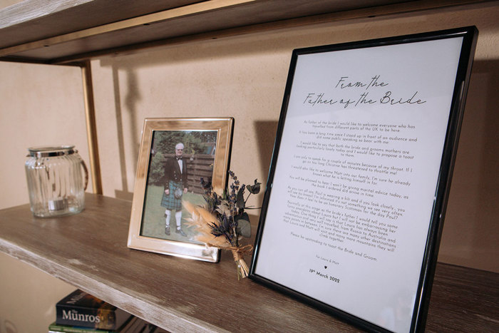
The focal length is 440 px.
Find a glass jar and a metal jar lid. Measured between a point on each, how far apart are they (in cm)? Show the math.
Glass jar: at (55, 180), depth ≈ 91.7 cm
Metal jar lid: at (51, 151), depth ≈ 89.2 cm
Difference in the image plane ≈ 6.0 cm
Depth difference = 91.7 - 89.2 = 2.5 cm
Total distance = √(difference in the image plane² + depth difference²) = √(6.0² + 2.5²) = 6.5 cm
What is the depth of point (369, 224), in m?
0.536
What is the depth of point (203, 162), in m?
0.707
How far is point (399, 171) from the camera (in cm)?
52.6
